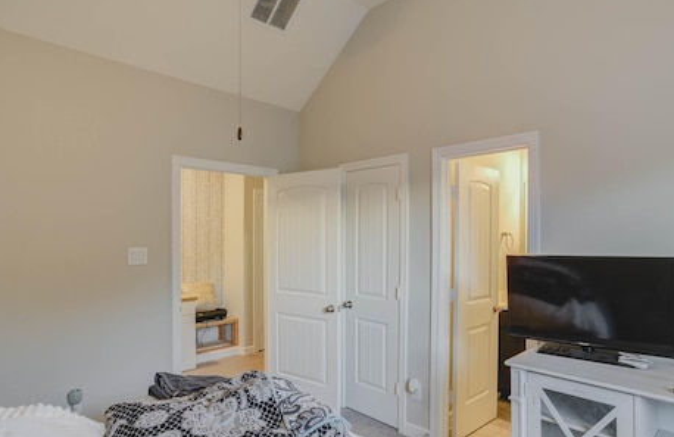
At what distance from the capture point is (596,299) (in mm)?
1824

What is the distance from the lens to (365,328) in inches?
125

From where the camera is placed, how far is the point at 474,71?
103 inches

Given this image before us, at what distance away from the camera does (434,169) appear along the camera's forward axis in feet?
9.11

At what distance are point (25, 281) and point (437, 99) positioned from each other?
2.90 m

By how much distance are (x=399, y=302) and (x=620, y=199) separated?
1569 mm

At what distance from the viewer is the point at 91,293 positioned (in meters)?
2.88

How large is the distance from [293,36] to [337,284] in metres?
1.99

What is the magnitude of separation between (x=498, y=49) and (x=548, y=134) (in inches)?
25.9

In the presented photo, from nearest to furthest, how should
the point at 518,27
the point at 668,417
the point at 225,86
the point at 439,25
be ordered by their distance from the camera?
the point at 668,417
the point at 518,27
the point at 439,25
the point at 225,86

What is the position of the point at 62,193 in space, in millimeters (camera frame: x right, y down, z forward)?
(-1765, -151, 2810)

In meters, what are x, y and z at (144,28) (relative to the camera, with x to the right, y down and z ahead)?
(-1.28, -1.27, 2.94)

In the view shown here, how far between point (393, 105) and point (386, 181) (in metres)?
0.58

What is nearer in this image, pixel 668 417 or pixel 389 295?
pixel 668 417

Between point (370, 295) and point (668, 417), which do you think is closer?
point (668, 417)

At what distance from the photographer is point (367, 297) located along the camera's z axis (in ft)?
10.4

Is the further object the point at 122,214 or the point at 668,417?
the point at 122,214

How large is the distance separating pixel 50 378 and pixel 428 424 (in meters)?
2.51

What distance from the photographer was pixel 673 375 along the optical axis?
1577mm

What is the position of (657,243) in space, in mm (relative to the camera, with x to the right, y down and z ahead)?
(1520, 119, 1789)

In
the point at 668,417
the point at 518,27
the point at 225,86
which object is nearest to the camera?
the point at 668,417

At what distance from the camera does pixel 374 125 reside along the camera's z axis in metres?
3.23

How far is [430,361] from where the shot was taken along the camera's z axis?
275cm
